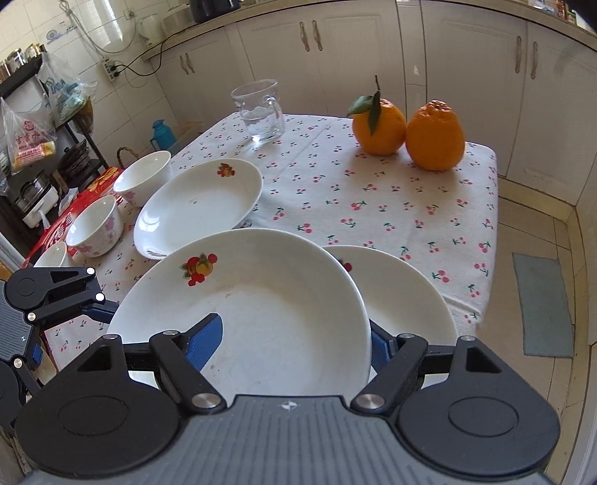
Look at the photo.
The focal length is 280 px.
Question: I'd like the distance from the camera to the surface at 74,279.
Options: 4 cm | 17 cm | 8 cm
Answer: 17 cm

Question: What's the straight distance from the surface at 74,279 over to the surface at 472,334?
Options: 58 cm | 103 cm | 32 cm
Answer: 32 cm

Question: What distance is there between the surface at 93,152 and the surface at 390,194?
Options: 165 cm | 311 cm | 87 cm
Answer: 165 cm

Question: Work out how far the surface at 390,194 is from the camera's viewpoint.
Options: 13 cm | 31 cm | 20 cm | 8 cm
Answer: 31 cm

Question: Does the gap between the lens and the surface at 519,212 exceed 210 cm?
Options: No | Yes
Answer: No

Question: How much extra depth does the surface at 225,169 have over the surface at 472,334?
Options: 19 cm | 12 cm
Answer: 19 cm

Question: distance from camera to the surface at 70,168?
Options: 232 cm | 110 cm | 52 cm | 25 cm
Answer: 110 cm

